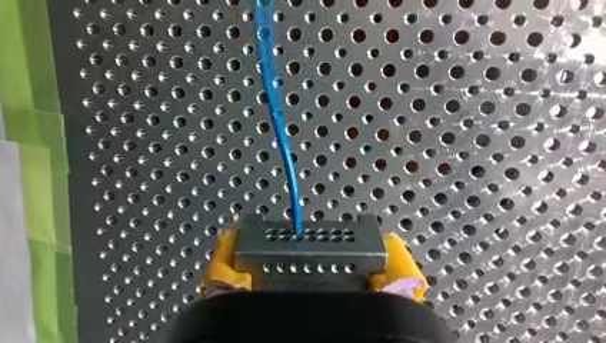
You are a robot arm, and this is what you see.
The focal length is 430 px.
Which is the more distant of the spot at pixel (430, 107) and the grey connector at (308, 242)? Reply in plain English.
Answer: I'd go with the spot at pixel (430, 107).
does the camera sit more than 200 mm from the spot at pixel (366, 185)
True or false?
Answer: true
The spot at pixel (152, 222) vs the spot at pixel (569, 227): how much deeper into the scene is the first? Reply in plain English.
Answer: That's about 56 mm.
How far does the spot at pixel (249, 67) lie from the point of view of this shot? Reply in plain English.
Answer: Somewhere near 282 mm.
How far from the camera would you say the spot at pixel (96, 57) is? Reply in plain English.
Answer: Roughly 302 mm.
